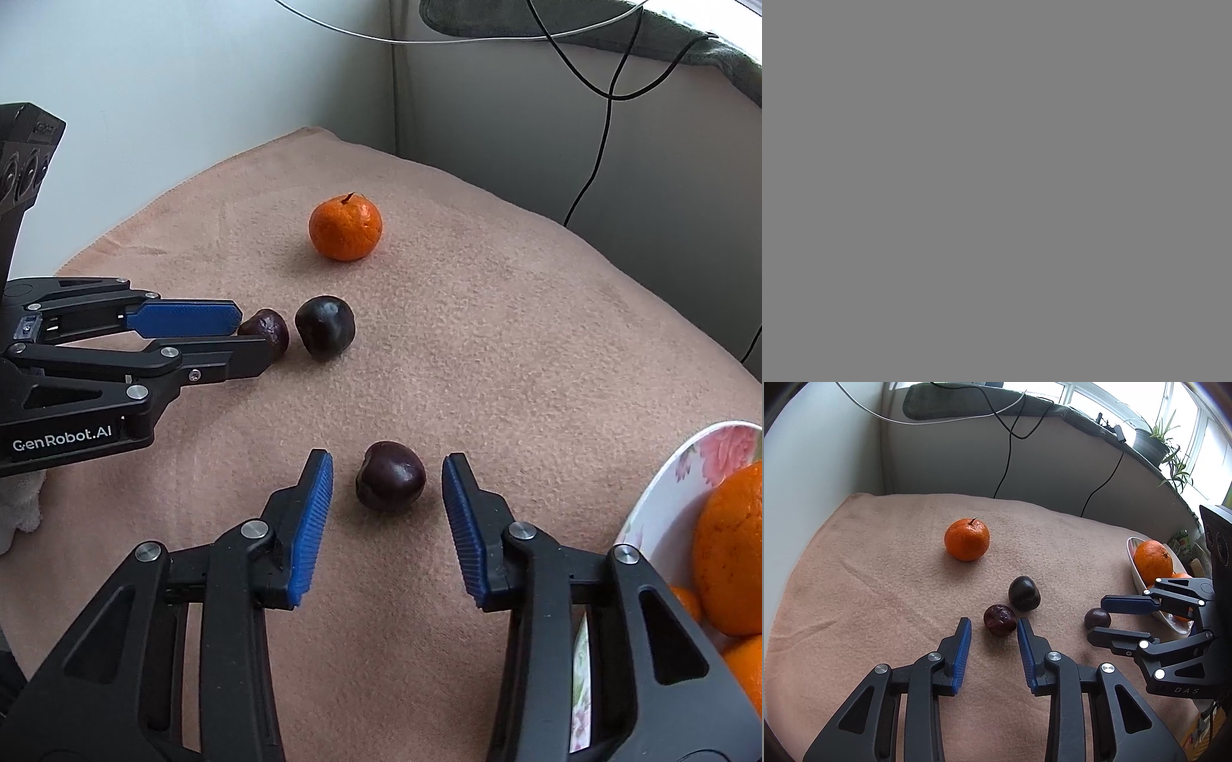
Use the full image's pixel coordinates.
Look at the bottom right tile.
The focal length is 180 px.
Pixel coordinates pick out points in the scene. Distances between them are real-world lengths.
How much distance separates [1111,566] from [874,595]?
0.892 feet

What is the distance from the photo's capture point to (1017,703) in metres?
0.096

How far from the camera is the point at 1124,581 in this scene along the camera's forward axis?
196mm

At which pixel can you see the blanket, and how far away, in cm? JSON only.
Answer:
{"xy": [866, 586], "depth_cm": 12.4}

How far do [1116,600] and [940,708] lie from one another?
163mm

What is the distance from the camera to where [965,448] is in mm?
286

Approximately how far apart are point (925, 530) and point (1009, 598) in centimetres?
11.5

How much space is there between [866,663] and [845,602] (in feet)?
0.185

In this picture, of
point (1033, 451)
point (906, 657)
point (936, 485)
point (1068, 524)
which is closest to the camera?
point (906, 657)

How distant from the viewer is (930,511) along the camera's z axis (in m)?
0.201

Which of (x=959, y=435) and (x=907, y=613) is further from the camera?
(x=959, y=435)

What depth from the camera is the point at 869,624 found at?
10.7cm

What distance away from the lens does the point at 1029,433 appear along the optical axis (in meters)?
0.251

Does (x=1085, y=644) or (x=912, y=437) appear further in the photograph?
(x=912, y=437)

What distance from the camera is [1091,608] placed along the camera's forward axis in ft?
0.519

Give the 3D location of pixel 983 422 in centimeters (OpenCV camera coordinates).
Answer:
(-2.2, -29.1, 24.6)

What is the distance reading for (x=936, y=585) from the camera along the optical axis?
0.141 metres

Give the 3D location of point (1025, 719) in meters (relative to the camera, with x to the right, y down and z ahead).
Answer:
(0.020, 0.093, 0.089)
